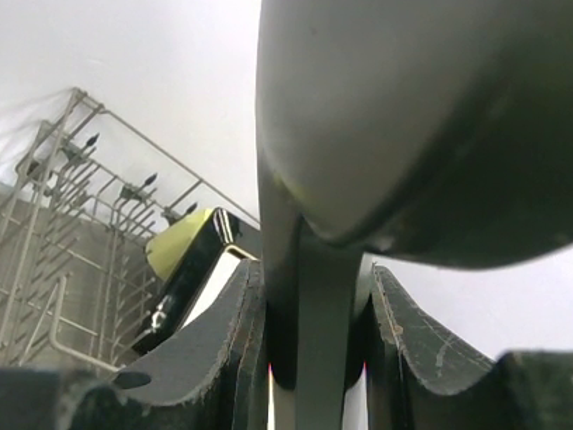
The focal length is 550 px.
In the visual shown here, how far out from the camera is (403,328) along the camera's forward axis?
0.099m

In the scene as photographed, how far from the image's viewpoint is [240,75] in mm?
805

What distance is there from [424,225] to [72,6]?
2.226 ft

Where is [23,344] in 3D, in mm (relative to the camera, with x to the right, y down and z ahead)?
(-292, 145, 636)

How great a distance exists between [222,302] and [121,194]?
780mm

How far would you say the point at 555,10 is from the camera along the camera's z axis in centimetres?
5.1

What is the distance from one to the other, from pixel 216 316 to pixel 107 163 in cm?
76.8

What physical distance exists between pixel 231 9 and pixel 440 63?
707mm

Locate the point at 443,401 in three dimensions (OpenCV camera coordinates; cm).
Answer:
(1.6, 1.9, 5.4)

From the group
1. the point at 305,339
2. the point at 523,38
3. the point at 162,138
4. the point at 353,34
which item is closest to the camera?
the point at 523,38

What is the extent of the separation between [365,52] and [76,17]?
677mm

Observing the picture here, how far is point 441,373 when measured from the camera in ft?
0.255

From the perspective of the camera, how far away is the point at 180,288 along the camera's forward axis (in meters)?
0.692

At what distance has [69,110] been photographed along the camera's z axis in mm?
758

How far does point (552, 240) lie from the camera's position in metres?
0.071

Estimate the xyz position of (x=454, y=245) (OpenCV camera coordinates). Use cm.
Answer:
(2.4, 0.4, 7.7)

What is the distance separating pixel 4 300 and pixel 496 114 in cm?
65.9

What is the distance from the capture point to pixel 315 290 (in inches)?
4.15

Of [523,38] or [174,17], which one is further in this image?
[174,17]

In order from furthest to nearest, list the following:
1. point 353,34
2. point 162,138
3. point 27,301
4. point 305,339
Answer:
point 162,138 → point 27,301 → point 305,339 → point 353,34

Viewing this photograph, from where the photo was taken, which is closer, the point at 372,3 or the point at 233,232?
the point at 372,3

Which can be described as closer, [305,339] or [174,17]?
[305,339]

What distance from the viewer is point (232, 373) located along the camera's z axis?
0.088 metres
